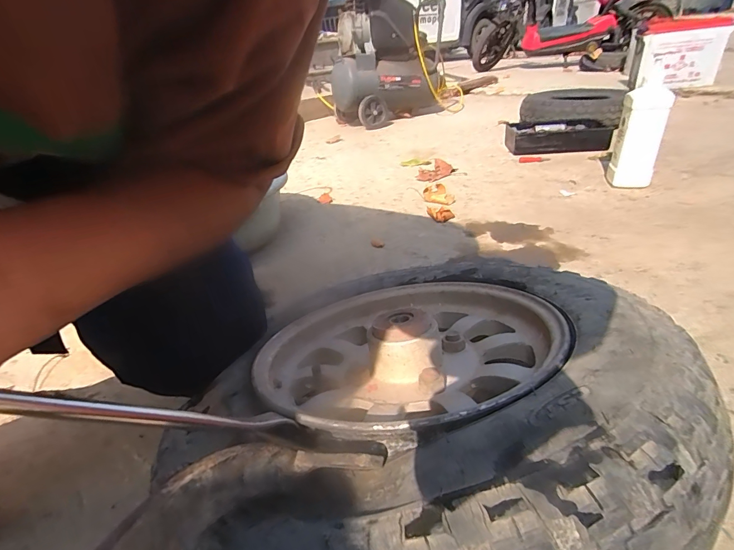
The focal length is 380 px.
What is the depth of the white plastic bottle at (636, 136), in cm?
89.4
